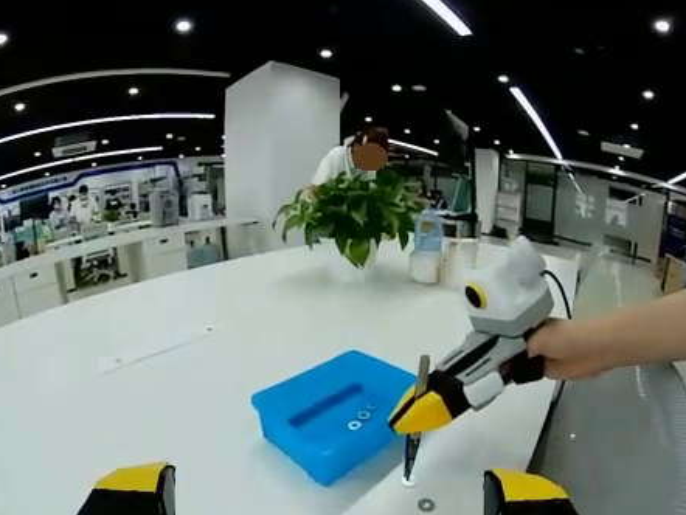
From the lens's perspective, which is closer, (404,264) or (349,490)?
(349,490)

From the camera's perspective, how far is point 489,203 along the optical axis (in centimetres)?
579.6

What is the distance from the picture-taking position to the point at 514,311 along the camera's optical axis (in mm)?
242

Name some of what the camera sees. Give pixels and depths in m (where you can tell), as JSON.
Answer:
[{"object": "potted plant", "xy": [354, 213], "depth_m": 0.799}, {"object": "washer", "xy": [426, 503], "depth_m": 0.229}, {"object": "tweezers", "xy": [415, 445], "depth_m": 0.251}, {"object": "container", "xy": [303, 435]}]

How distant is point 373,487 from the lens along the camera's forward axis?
9.91 inches

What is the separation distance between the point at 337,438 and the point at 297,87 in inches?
136.64

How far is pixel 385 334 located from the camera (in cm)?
59.8

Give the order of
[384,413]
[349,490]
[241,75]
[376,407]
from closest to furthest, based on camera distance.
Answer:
[349,490]
[384,413]
[376,407]
[241,75]

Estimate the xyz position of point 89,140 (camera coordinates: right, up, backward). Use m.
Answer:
(-4.300, 2.276, -4.176)

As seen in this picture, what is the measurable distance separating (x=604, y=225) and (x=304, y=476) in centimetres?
637.7

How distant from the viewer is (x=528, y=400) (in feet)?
1.224

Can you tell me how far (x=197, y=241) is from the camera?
4.044 meters

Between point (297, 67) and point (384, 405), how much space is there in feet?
11.599

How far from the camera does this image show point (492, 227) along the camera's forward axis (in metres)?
5.826

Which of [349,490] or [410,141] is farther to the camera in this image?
[410,141]

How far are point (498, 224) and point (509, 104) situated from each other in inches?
99.04

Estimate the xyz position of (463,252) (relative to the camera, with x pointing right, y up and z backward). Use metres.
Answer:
(0.323, 0.022, -0.844)

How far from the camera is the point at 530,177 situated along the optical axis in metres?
5.323
